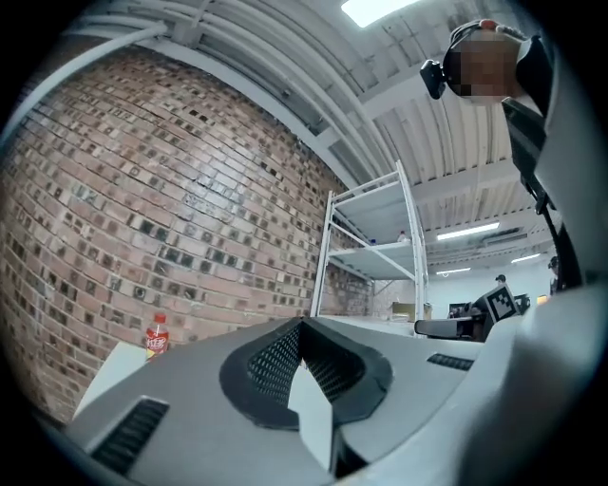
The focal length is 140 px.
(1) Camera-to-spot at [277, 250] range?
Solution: 80.1 cm
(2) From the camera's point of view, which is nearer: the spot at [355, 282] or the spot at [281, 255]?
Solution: the spot at [281, 255]
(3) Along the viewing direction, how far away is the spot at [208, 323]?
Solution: 49.2 cm
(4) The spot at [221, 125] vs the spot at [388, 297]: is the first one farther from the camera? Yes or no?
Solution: no
